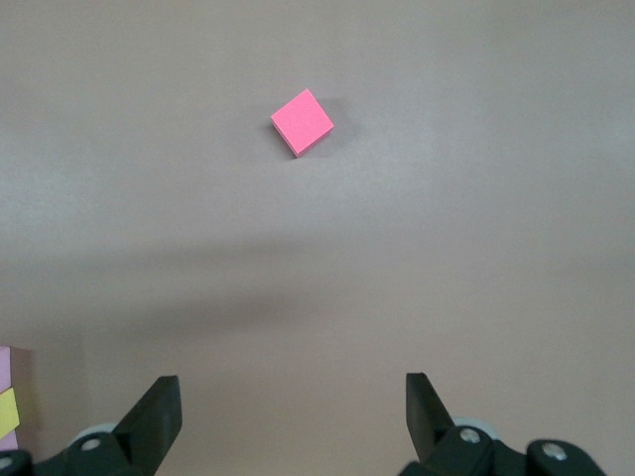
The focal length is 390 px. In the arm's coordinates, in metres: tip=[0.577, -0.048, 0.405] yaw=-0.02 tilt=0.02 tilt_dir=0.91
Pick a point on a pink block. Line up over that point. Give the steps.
Pink block: pixel (301, 121)
Where the gripper would land: (306, 253)
Gap right in the picture ≈ -0.004 m
Gap up in the picture ≈ 0.178 m
Picture right, in the arm's axes = (cos(yaw), sin(yaw)) = (cos(-0.02), sin(-0.02)) = (1.000, -0.020)
Picture up, in the arm's axes = (-sin(yaw), cos(yaw)) = (0.020, 1.000)
Move = gap right × picture right + gap up × picture up = -0.004 × (1.000, -0.020) + 0.178 × (0.020, 1.000) = (0.000, 0.178) m
Goal = tip + move = (0.577, -0.048) + (0.000, 0.178) = (0.577, 0.130) m
Distance to move = √(0.000² + 0.178²) = 0.178 m
Lined up to begin with (within 0.02 m)? 0.178 ≥ 0.02, so no
